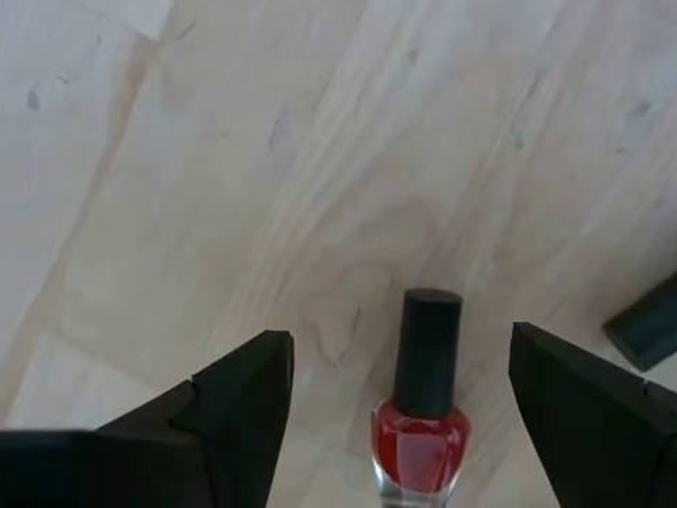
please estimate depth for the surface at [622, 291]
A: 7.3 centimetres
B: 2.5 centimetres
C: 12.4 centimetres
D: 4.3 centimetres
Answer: C: 12.4 centimetres
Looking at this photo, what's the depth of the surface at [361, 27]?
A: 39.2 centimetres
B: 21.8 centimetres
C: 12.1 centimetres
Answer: C: 12.1 centimetres
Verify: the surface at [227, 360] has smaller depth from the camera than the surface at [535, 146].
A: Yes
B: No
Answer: A: Yes
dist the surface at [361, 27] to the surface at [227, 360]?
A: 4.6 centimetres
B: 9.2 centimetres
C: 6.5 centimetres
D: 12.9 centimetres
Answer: B: 9.2 centimetres
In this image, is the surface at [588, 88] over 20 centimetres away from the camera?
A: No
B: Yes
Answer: A: No
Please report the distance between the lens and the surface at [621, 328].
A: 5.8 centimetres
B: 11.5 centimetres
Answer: B: 11.5 centimetres
